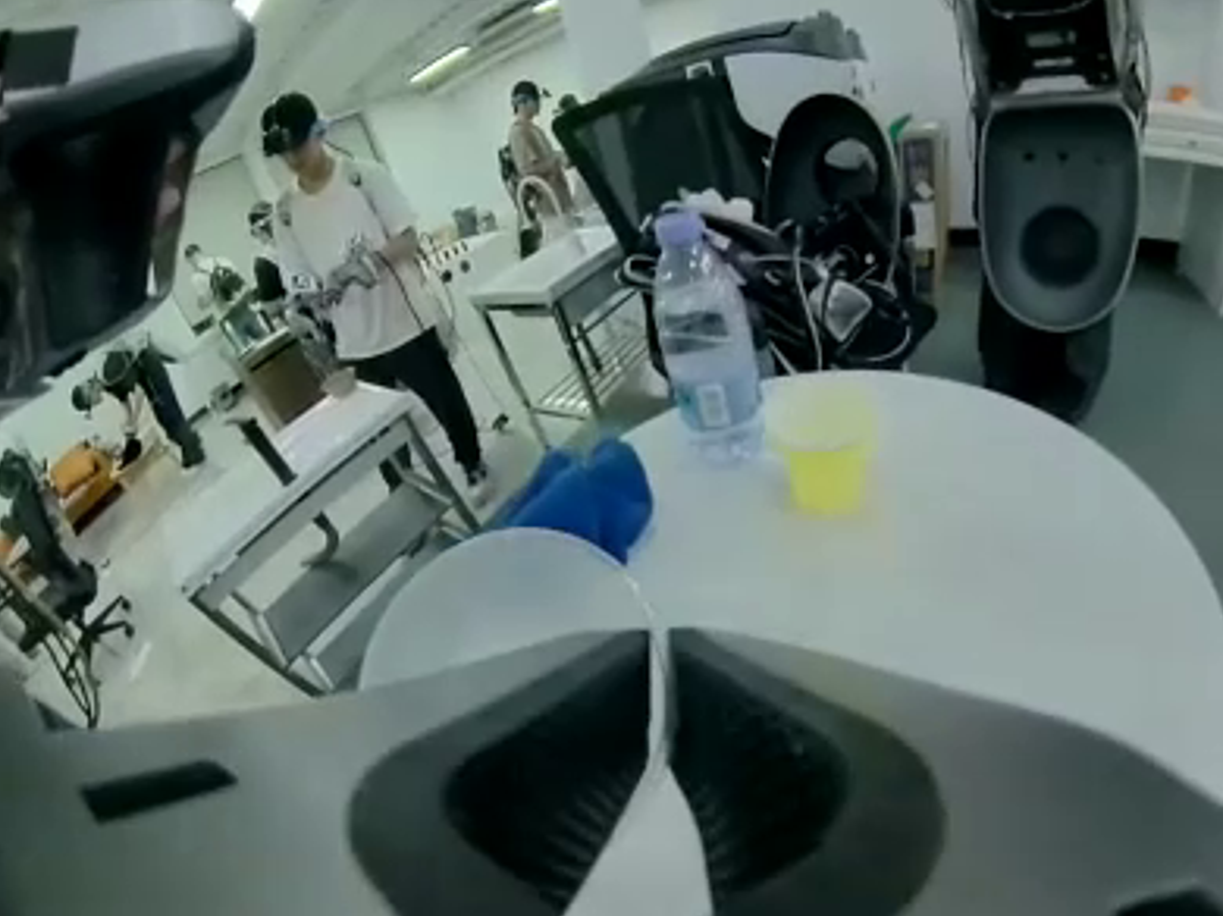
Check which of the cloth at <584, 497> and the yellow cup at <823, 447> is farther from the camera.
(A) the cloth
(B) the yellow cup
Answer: (A) the cloth
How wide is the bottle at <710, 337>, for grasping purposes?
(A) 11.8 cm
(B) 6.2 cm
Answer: (B) 6.2 cm
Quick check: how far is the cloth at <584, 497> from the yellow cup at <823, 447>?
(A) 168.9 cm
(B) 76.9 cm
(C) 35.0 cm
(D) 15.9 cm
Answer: (D) 15.9 cm
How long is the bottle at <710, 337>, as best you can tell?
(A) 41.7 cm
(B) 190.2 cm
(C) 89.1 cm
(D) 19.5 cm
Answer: (D) 19.5 cm
